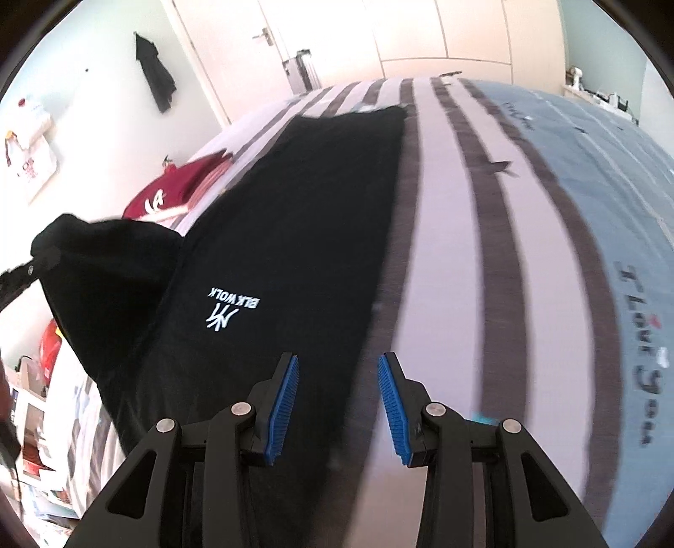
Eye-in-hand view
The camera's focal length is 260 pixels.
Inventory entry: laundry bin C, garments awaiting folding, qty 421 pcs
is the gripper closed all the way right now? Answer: No, it's open.
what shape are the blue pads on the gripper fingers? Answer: They're narrow, roughly rectangular strips.
Looking at this photo, would you say the folded maroon garment at x=168, y=195 is nearer to the camera than the black T-shirt at x=319, y=210? (Y/N) Answer: N
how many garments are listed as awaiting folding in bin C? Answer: 421 pcs
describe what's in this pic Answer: A wrist-camera view of an open black gripper over a bed with a striped cover, where a black garment is laid out and another gripper at the left seems to be holding part of it.
